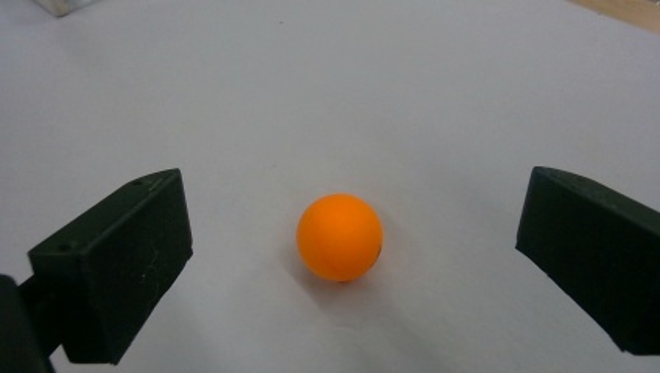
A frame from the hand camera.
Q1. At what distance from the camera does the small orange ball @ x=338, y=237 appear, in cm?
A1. 14 centimeters

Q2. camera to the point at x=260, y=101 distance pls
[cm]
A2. 24 centimeters

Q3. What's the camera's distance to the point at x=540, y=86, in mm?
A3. 243 millimeters

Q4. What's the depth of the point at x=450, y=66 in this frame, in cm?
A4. 26 centimeters

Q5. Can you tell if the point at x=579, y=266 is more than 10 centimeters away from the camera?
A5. nope

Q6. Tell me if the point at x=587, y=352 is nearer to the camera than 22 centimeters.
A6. yep

